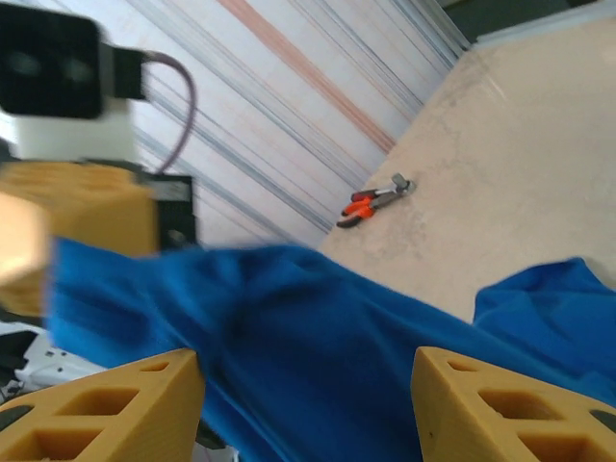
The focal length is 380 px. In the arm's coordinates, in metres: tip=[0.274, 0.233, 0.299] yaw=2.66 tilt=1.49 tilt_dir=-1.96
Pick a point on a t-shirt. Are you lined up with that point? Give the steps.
T-shirt: at (318, 366)
Spot straight below the gripper: (340, 384)
Offset right in the image: about -0.002 m
Offset up in the image: about 0.004 m
Image right, in the arm's axes = (cos(yaw), sin(yaw)) = (cos(2.66), sin(2.66)) = (-0.886, 0.463)
Image up, in the arm's axes = (-sin(yaw), cos(yaw)) = (-0.463, -0.886)
Move = offset right * image right + offset up * image up = -0.002 * (-0.886, 0.463) + 0.004 * (-0.463, -0.886) = (0.000, -0.004) m
Goal = tip + move = (0.274, 0.233) + (0.000, -0.004) = (0.274, 0.229) m
Distance to move = sqrt(0.000^2 + (-0.004)^2) = 0.004 m
Lined up (within 0.02 m)? 0.004 < 0.02, so yes
